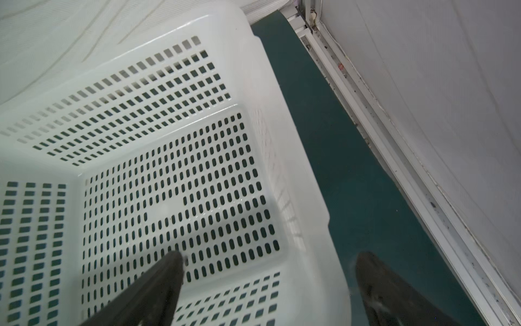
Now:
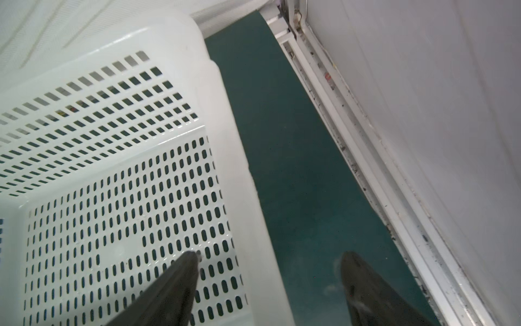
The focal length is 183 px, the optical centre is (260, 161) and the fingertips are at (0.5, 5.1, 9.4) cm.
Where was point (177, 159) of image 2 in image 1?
[212, 134]
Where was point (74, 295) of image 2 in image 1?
[126, 246]
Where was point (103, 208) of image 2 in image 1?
[149, 175]
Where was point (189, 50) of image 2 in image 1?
[238, 32]
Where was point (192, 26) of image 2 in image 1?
[241, 14]
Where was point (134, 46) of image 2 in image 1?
[192, 31]
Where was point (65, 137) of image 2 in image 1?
[119, 114]
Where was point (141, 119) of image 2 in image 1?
[186, 97]
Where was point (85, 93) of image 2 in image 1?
[143, 74]
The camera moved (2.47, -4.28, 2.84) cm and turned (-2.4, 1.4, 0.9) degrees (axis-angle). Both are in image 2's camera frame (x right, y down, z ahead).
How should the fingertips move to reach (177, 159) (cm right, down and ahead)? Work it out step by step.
Same point in image 1: (212, 134)
Lens distortion: small
Corrected for the turn = (212, 134) rotated by (2.4, -1.4, -0.9) degrees = (206, 127)
Shift in y = 127 - 159 = -32 px
Pixels from centre = 127 - 161 = -34 px
Depth = (focal length · move down - pixels from centre · move ahead) / shift = (183 · (-4.28) - (-34) · 2.84) / (-32) = (-783.24 - (-96.56)) / (-32) = -686.68 / (-32) = 21.5 cm
Right of the camera = (x - centre x) · depth / focal length = (177 - 260) · 21.5 / 183 = -9.8 cm
Down from the camera = (y - centre y) · depth / focal length = (159 - 161) · 21.5 / 183 = -0.2 cm
Offset = (right, down, depth) - fingertips = (-9.8, -0.2, 21.5) - (0.5, 5.1, 9.4) = (-10.3, -5.3, 12.1) cm
If I closed now, would that point be between the fingertips? no
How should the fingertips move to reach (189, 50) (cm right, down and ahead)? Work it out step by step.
Same point in image 1: (238, 32)
Lens distortion: small
Corrected for the turn = (238, 32) rotated by (2.4, -1.4, -0.9) degrees = (231, 20)
Shift in x = 231 - 189 = 42 px
Pixels from centre = 231 - 260 = -29 px
Depth = (focal length · move right - pixels from centre · move ahead) / shift = (183 · 2.47 - (-29) · 2.84) / 42 = (452.01 - (-82.36)) / 42 = 534.37 / 42 = 12.7 cm
Right of the camera ≈ -5.0 cm
Down from the camera ≈ -7.2 cm
Offset = (right, down, depth) - fingertips = (-5.0, -7.2, 12.7) - (0.5, 5.1, 9.4) = (-5.5, -12.3, 3.3) cm
If I closed now, would that point be between the fingertips? no
